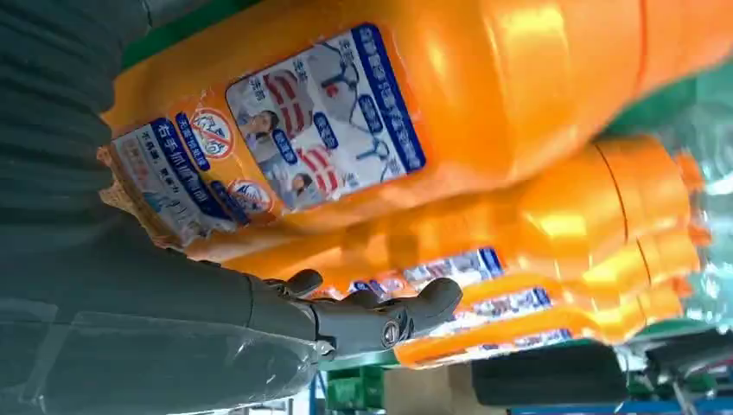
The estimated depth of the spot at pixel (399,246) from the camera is 0.209 m.
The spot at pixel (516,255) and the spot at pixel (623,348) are 0.661 m apart.
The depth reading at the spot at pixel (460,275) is 0.212 m.
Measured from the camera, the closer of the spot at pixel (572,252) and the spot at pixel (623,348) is the spot at pixel (572,252).
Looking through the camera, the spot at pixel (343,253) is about 0.212 m away.
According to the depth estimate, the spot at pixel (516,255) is 0.201 m from the camera.
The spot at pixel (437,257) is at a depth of 0.206 m.
